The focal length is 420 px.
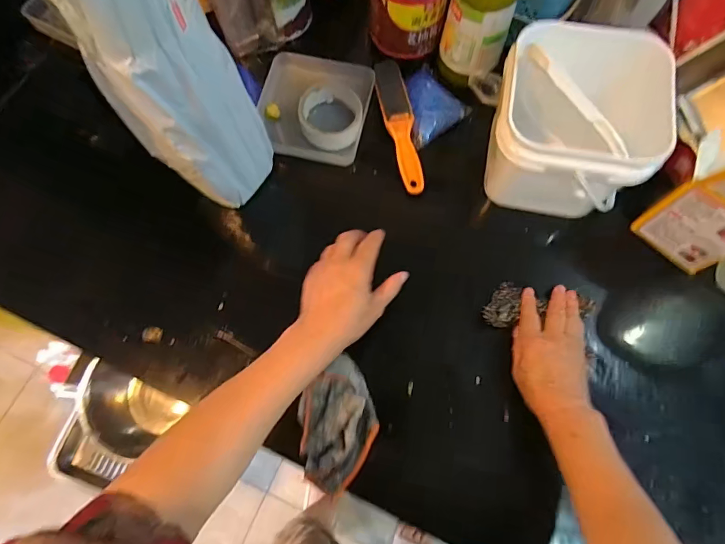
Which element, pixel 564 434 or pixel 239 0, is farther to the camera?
pixel 239 0

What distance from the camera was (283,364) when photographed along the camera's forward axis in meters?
0.393

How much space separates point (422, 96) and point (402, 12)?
0.360 feet

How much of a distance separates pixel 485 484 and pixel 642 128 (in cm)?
44.5

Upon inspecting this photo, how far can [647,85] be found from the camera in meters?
0.472

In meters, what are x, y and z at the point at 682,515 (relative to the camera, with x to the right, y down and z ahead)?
(0.352, 0.268, 0.467)

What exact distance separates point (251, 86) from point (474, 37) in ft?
1.231

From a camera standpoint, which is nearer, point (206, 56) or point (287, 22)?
point (206, 56)

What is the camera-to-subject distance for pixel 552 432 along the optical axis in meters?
0.423

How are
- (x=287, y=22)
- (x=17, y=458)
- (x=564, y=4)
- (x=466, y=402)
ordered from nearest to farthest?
(x=466, y=402), (x=564, y=4), (x=287, y=22), (x=17, y=458)

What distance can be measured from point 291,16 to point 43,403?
4.255 feet

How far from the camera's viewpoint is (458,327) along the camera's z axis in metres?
0.532

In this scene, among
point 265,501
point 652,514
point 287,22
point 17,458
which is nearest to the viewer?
point 652,514

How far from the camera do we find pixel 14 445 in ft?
4.056

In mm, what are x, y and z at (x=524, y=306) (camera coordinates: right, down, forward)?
(196, 42, 514)

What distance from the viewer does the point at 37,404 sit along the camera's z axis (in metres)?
1.248

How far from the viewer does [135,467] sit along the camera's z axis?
318 mm

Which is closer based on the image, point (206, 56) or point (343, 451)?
point (206, 56)

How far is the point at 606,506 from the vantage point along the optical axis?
363 mm

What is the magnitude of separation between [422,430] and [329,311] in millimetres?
206

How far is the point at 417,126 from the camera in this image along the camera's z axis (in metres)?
0.607

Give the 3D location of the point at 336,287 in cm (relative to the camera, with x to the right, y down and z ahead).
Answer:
(-2.7, 1.6, 43.8)

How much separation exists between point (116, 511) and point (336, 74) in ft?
1.940
